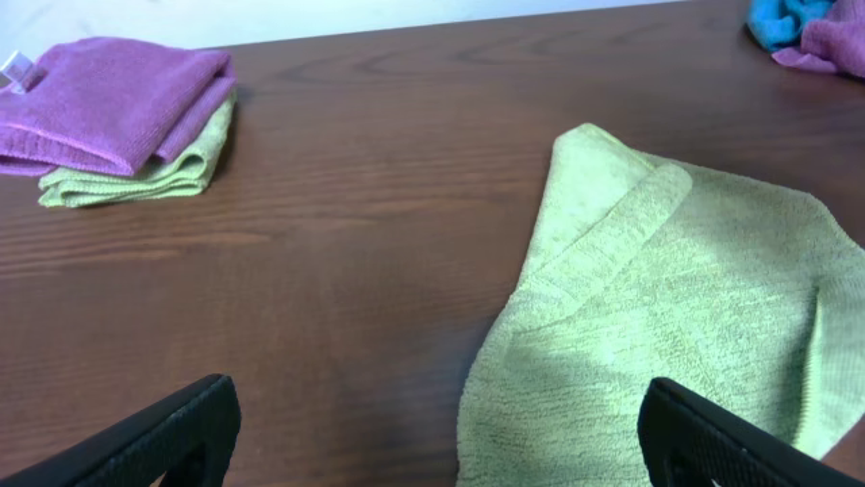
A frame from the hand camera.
1. You're trying to reach the lime-green cloth at <76, 188>. Move left or right?
left
2. How far must I push the gripper forward so the fingertips line up with the lime-green cloth at <76, 188>? Measure in meters. Number only.
0.228
